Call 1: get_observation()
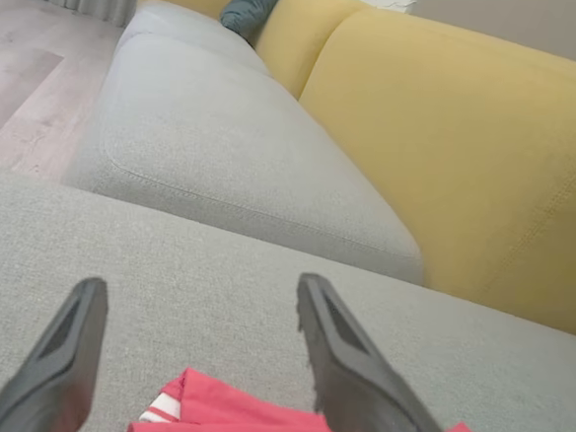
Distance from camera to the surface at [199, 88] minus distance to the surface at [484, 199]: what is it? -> Roughly 21.3 cm.
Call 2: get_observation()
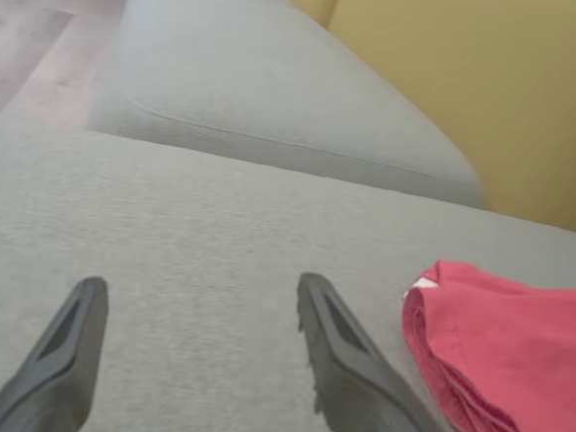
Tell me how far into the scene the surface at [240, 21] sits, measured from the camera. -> Its depth is about 104.0 cm.
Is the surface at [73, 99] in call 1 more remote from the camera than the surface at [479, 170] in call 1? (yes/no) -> Yes
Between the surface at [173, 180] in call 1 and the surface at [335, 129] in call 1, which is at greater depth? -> I'd go with the surface at [335, 129] in call 1.
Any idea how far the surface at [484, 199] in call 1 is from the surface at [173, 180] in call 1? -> They're about 49.0 cm apart.
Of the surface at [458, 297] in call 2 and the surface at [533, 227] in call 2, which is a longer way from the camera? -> Looks like the surface at [533, 227] in call 2.
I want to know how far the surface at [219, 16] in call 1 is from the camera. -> 263.7 cm from the camera.
